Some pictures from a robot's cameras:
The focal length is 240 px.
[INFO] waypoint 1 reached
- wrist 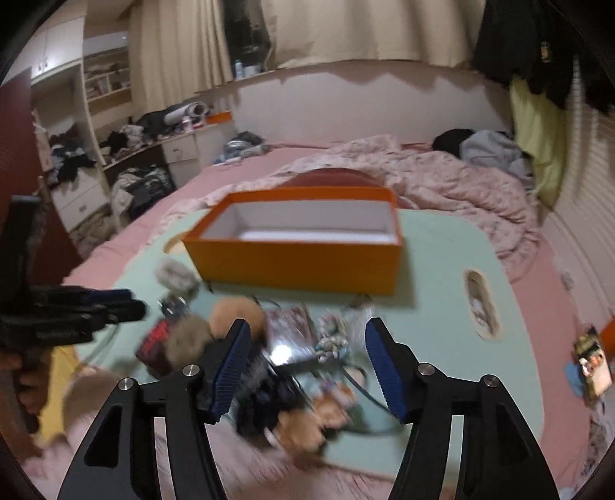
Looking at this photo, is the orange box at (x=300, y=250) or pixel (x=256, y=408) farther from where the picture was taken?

The orange box at (x=300, y=250).

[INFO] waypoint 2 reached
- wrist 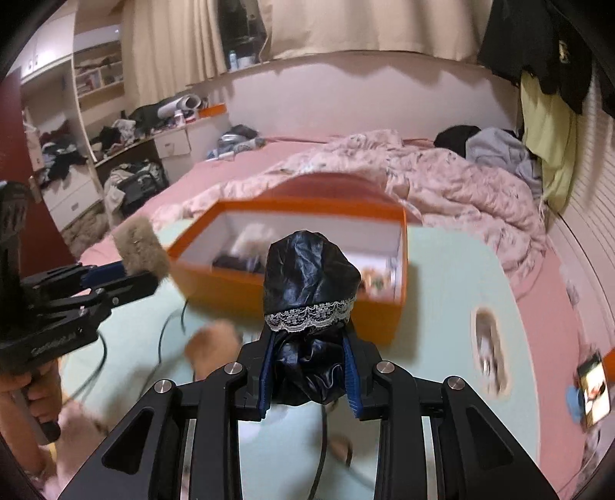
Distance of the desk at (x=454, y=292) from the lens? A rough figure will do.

About 224 millimeters.

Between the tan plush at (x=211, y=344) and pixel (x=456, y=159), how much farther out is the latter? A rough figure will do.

About 655 millimeters.

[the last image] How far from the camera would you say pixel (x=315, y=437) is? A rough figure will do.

About 142 millimeters.

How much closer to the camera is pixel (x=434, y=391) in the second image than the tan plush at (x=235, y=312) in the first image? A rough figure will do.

144 millimeters.

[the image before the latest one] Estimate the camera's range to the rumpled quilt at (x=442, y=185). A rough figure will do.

About 702 millimeters.

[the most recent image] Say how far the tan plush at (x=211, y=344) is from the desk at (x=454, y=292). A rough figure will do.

About 248 millimeters.

